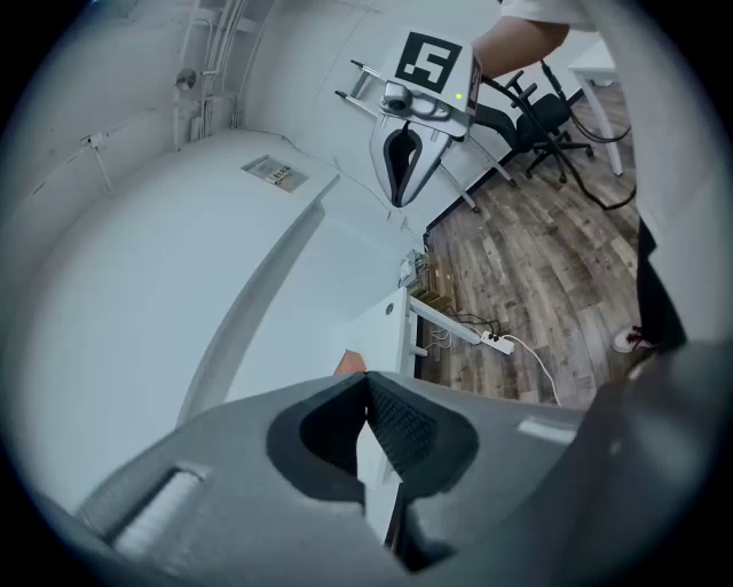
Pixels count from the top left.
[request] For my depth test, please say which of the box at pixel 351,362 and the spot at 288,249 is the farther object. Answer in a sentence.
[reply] The spot at 288,249 is further.
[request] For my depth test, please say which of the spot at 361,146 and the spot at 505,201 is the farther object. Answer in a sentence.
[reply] The spot at 361,146 is further.
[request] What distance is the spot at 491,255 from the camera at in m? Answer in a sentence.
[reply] It's 1.21 m away.
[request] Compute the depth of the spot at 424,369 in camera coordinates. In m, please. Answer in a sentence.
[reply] The depth is 1.32 m.
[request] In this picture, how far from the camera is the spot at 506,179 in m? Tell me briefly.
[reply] Roughly 1.18 m.
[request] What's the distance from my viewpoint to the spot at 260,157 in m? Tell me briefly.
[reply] 1.22 m, roughly.
